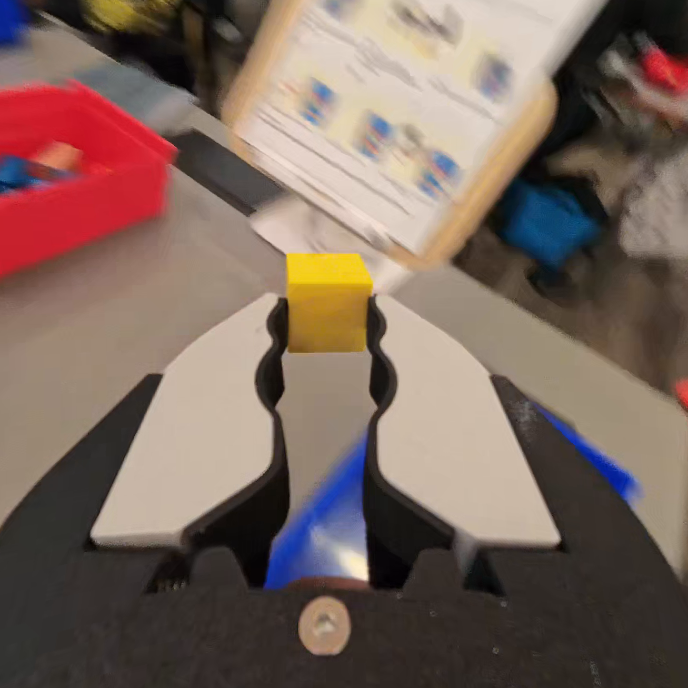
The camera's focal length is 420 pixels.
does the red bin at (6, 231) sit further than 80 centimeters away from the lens No
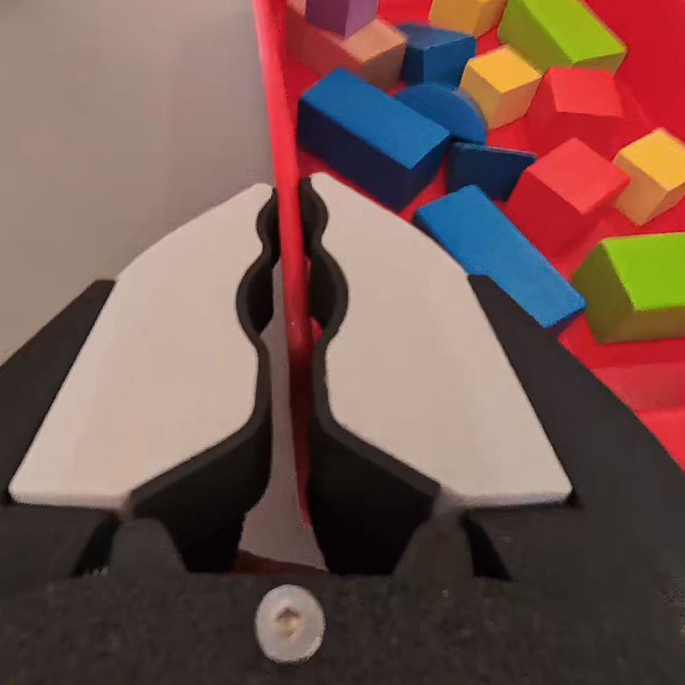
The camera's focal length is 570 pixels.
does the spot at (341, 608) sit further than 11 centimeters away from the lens No
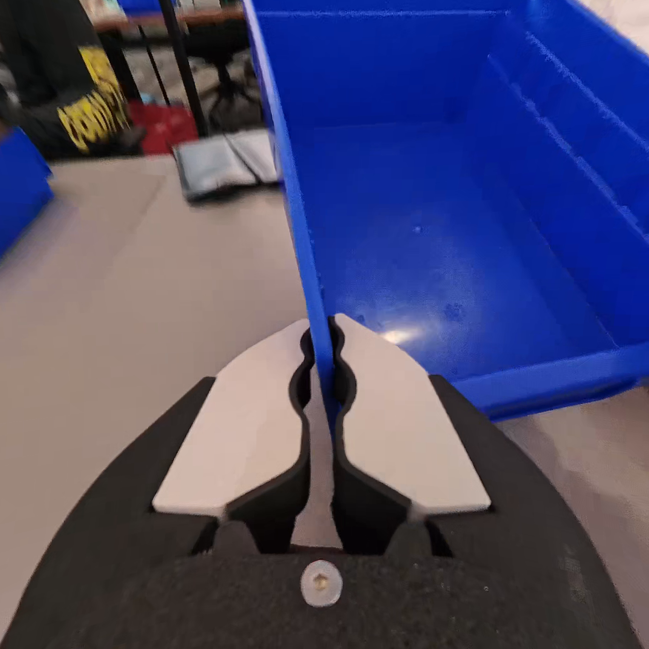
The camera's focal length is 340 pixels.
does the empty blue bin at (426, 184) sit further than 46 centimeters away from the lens No
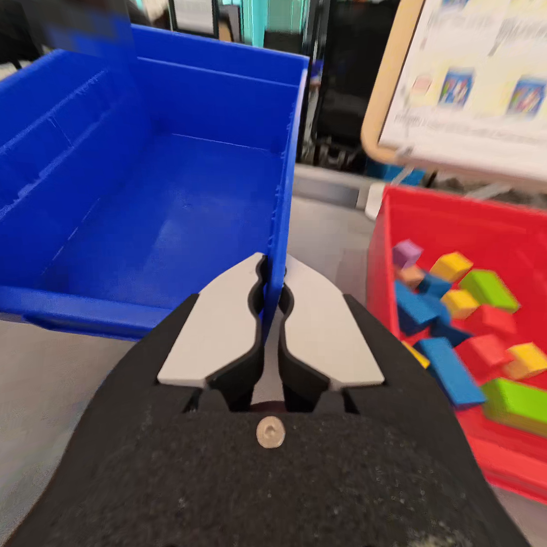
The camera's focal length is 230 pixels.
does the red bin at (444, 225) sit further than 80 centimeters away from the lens No
